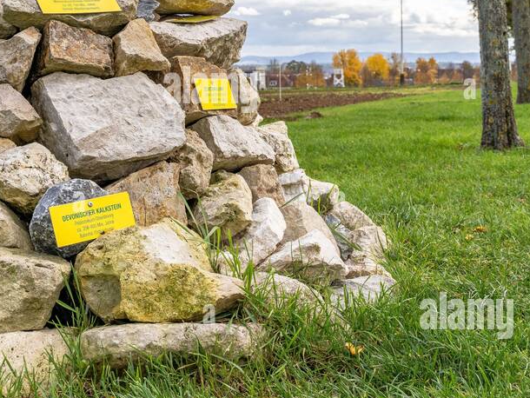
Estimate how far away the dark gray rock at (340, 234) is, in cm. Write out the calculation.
Edges: (327, 213), (349, 258)
True size ≈ 38.7 cm
Apparent size = sqrt((349 - 327)^2 + (258 - 213)^2) = 50 px
Focal length ≈ 670 px
Depth = focal length * true size / apparent size = 670 * 38.7 / 50 = 518.6 cm
